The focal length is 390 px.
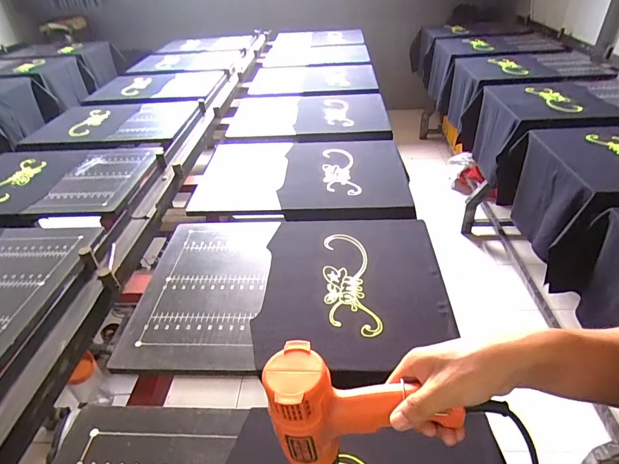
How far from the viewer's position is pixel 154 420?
570 millimetres

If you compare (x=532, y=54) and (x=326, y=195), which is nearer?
(x=326, y=195)

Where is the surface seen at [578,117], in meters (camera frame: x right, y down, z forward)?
(0.981, -0.417, 1.404)

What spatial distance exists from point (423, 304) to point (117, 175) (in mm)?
1063

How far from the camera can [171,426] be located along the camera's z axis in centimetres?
56.1

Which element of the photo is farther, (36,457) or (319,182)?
(36,457)

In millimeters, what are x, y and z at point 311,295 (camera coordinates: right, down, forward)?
(4, 125, 756)

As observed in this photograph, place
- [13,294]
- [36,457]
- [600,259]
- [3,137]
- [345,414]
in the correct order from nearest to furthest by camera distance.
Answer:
[345,414] → [13,294] → [600,259] → [36,457] → [3,137]

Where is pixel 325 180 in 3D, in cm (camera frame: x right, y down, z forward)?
(5.0, -15.5, 115.3)

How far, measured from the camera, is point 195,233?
37.10 inches

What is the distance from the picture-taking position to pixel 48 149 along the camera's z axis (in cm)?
150.2

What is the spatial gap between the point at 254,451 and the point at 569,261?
3.278 ft

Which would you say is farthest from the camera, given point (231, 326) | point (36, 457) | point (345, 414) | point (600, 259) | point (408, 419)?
point (36, 457)

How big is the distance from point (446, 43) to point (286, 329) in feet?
7.465

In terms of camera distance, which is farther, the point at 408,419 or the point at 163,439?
the point at 163,439

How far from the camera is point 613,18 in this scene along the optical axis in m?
2.122

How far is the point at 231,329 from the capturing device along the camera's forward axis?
705 mm

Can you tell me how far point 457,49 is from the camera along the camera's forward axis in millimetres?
2306

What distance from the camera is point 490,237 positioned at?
7.741 ft

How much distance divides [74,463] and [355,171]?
96.3cm

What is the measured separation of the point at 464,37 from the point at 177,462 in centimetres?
274.3

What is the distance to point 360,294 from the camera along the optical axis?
0.752 m

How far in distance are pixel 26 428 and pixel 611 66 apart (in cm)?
264.4
